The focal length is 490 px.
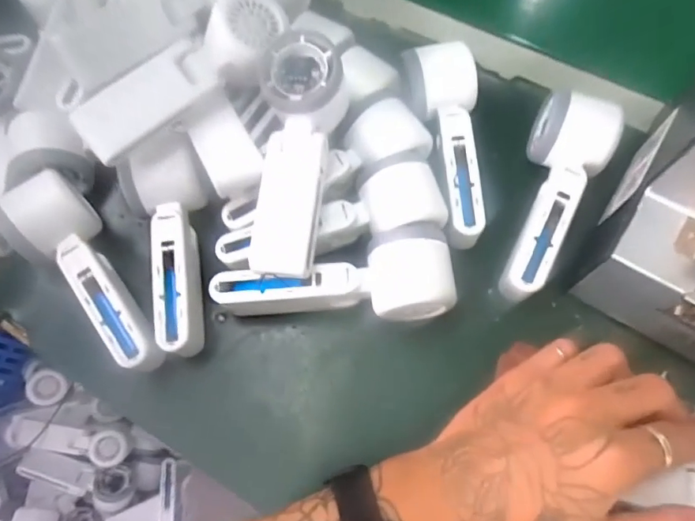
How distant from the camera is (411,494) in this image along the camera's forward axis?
0.844 feet

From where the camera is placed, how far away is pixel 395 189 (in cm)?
36.1

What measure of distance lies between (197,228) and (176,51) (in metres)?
0.13

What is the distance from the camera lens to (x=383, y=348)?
1.215 feet

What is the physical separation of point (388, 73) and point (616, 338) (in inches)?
10.35

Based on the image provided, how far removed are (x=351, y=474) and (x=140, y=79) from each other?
28.4 centimetres

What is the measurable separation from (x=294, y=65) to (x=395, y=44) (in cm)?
14.2

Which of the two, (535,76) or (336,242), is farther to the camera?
(535,76)

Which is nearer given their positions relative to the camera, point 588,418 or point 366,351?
point 588,418

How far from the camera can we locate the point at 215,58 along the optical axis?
0.35m

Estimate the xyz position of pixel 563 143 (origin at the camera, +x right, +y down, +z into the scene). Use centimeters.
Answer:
(16.2, -8.8, 36.8)

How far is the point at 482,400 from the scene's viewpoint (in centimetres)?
28.5

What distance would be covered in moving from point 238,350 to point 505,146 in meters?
0.27

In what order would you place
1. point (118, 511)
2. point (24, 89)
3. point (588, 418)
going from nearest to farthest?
point (588, 418) < point (24, 89) < point (118, 511)

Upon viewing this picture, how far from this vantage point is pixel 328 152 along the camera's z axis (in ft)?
1.19

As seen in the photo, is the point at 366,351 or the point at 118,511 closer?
the point at 366,351

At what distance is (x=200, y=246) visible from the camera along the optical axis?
38.7cm

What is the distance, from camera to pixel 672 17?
2.532ft

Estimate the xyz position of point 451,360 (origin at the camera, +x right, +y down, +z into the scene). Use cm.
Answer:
(7.7, 7.4, 36.4)

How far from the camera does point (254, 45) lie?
353mm

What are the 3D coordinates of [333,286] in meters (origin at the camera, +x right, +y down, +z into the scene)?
(-0.009, 0.017, 0.333)

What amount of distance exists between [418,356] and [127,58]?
307 millimetres

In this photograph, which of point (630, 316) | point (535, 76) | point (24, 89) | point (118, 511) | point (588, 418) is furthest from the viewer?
point (118, 511)
